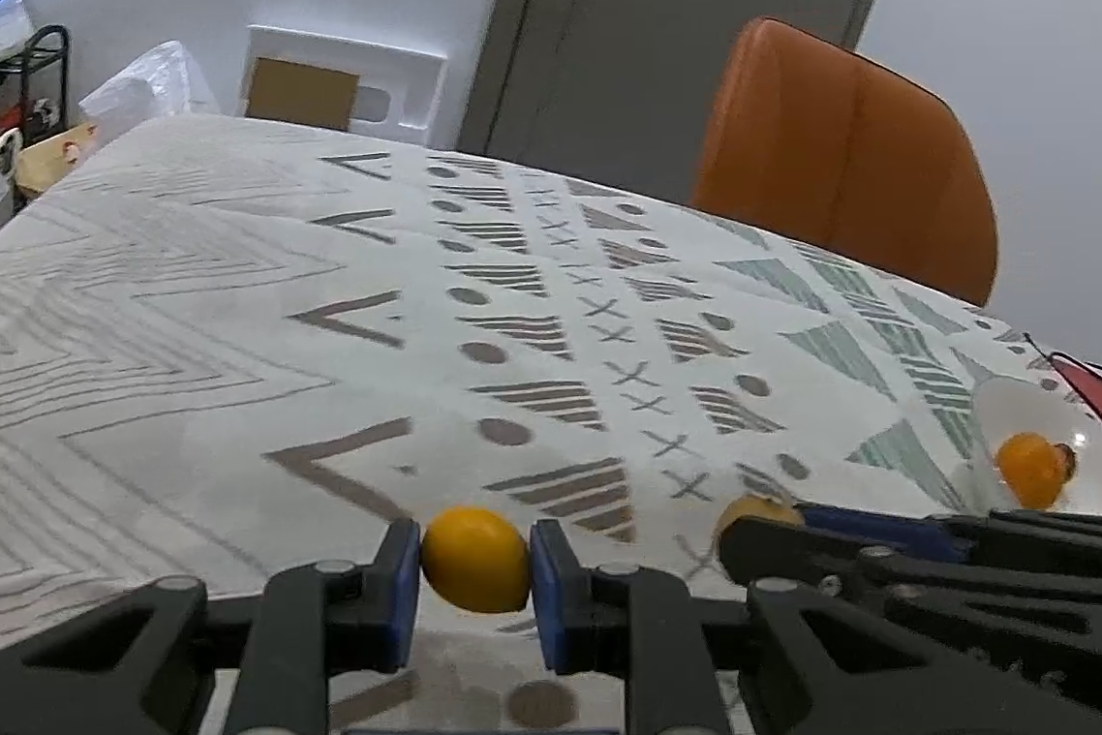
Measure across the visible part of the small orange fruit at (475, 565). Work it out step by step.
True size ~ 2.0 cm
Edges: (475, 507), (475, 611)
Size in pixels = 611 - 507 = 104 px
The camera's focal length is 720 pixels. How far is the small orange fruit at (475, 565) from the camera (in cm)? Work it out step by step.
Depth = focal length * true size / size in pixels = 720 * 2.0 / 104 = 13.8 cm
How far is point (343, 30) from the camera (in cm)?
150.3
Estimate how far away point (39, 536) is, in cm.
16.3
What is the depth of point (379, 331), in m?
0.28
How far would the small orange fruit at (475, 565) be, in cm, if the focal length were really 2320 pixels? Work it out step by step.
Depth = focal length * true size / size in pixels = 2320 * 2.0 / 104 = 44.6 cm
